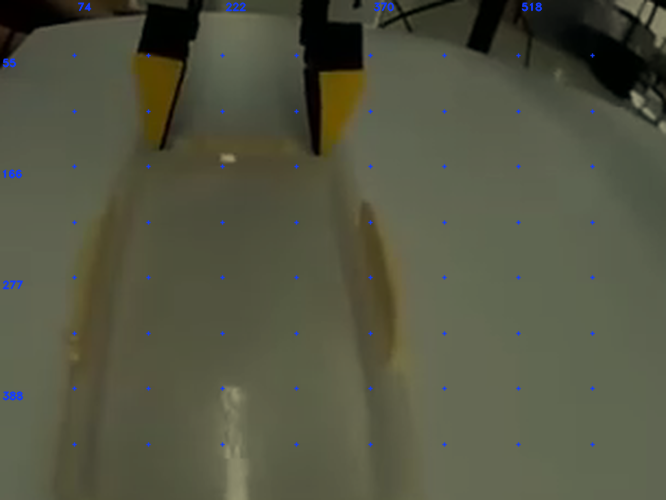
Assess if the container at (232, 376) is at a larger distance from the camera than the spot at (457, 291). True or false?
False.

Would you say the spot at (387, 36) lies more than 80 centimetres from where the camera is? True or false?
False.

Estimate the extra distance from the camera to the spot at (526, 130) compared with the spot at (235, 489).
The spot at (526, 130) is more remote from the camera than the spot at (235, 489) by 22.8 centimetres.

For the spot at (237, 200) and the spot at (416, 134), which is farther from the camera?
Between the spot at (237, 200) and the spot at (416, 134), the one lying at greater depth is the spot at (416, 134).

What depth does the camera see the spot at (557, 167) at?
The distance from the camera to the spot at (557, 167) is 31.6 centimetres.

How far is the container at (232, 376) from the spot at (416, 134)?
The distance from the container at (232, 376) to the spot at (416, 134) is 20.1 centimetres.

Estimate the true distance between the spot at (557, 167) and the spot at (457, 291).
The straight-line distance between the spot at (557, 167) and the spot at (457, 291) is 18.7 centimetres.

